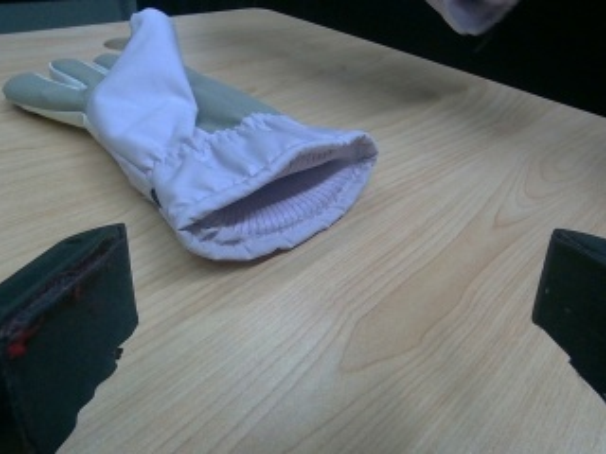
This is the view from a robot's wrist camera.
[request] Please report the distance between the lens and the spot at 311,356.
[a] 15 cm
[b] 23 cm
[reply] a
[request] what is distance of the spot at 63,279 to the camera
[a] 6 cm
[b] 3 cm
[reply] a
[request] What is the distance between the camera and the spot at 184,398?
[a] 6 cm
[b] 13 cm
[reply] b
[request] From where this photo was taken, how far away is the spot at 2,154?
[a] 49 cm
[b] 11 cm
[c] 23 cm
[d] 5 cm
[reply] c
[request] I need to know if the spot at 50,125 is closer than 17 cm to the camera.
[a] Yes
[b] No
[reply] b
